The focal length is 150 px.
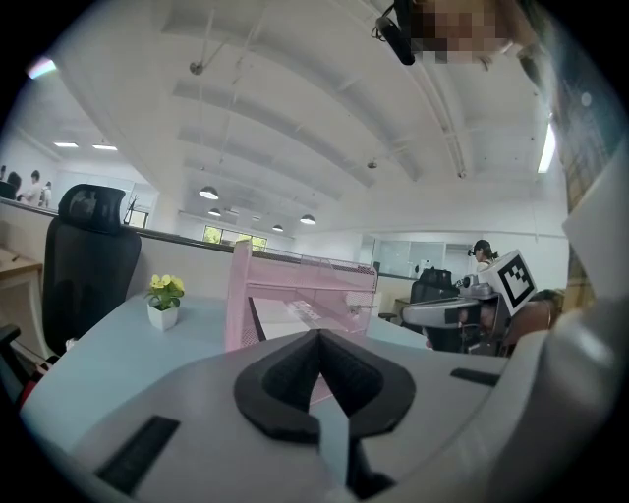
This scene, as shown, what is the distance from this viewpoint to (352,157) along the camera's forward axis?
3.208 meters

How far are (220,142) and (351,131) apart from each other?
318.7 cm

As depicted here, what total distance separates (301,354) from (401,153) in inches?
152.02

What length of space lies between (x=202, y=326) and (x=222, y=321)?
78 mm

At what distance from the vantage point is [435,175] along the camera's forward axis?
2.823 m

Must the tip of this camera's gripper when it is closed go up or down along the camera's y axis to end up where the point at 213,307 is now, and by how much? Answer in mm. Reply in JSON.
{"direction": "down", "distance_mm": 179}

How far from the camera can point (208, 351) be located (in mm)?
283

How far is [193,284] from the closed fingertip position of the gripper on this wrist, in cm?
75.0

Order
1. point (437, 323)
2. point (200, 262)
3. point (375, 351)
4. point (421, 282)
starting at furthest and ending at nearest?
point (421, 282) > point (200, 262) > point (437, 323) > point (375, 351)

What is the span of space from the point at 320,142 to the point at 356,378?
393.7 centimetres

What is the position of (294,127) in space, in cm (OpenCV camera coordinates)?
(-48.6, -273.1, 263.6)

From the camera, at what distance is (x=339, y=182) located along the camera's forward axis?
13.860ft

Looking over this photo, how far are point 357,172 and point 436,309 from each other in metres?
4.268

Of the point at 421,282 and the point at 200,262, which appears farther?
the point at 421,282

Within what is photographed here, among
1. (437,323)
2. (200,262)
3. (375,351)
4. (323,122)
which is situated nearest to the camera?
(375,351)

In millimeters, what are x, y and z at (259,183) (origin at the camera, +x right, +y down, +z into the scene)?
(-1910, -2347, 4549)

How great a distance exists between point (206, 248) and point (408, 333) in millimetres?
1044

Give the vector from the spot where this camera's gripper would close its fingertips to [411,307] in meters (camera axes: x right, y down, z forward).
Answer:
(0.106, 0.013, 0.046)

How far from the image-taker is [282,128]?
2577mm

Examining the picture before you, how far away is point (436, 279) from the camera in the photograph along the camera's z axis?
1250 mm

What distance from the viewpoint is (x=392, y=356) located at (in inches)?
2.35

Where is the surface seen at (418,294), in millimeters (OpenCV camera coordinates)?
(1076, 441, 1368)

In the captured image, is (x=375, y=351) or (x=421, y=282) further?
(x=421, y=282)

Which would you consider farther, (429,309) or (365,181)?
(365,181)

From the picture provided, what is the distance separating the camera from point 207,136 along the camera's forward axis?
258.6cm

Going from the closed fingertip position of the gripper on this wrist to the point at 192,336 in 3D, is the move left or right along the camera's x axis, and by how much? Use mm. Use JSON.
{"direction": "left", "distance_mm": 356}

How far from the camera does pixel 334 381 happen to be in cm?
8.1
